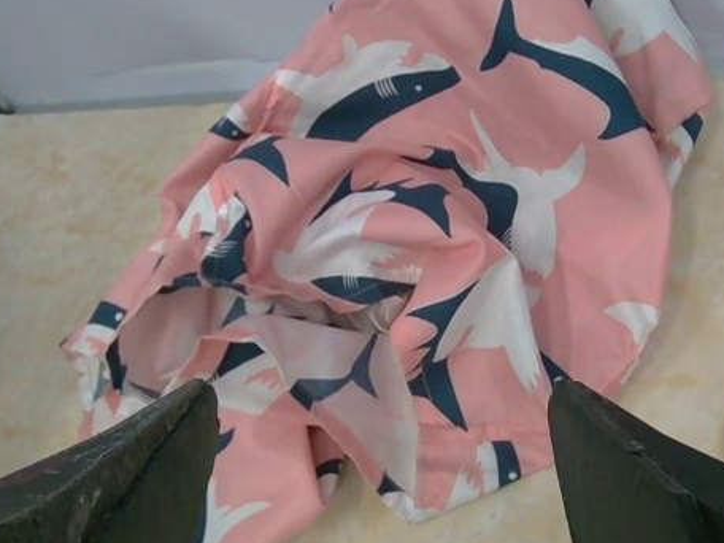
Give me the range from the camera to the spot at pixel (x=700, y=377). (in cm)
33.6 centimeters
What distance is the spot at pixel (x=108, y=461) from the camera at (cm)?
9.6 centimeters
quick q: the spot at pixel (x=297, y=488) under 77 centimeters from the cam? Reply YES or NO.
YES
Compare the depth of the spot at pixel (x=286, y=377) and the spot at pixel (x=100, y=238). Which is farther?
the spot at pixel (x=100, y=238)
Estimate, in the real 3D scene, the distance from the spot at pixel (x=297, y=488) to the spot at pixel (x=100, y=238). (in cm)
32.6 centimeters
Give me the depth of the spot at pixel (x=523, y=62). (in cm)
35.7 centimeters
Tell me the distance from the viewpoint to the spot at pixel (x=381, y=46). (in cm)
41.0 centimeters
